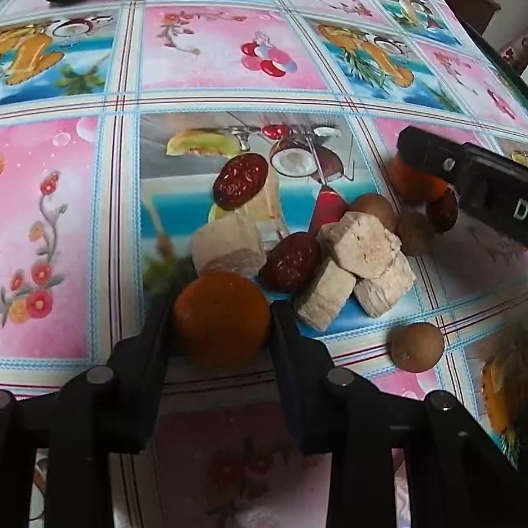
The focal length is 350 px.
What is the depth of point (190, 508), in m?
0.09
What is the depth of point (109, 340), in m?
0.12
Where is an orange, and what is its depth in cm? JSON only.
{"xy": [220, 317], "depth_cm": 10.6}
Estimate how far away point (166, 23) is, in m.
0.24
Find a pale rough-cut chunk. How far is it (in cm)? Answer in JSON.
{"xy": [326, 294], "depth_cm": 11.6}
